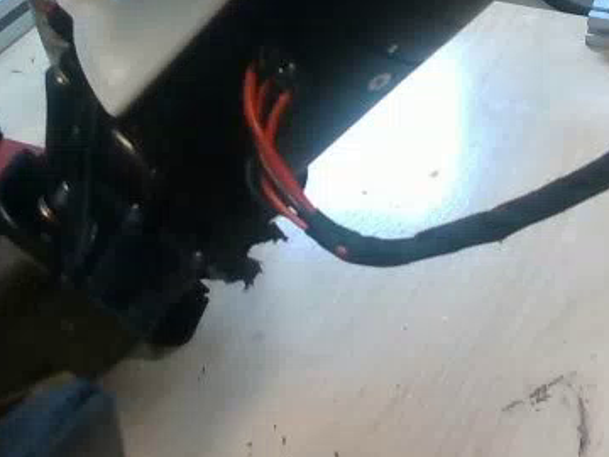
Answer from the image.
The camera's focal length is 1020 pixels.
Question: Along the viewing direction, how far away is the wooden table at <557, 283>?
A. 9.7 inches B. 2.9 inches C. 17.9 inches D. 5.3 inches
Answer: C

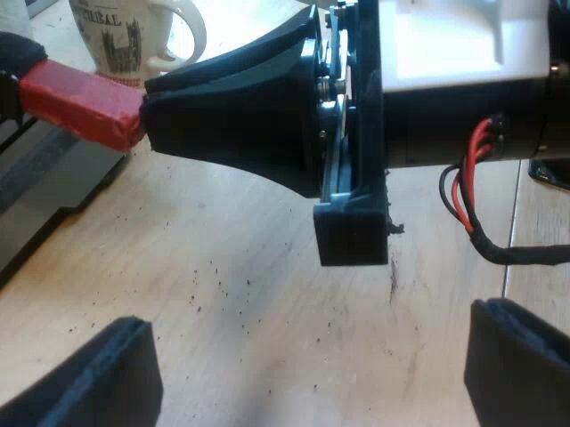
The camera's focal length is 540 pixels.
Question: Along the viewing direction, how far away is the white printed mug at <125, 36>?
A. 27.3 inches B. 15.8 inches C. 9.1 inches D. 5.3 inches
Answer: B

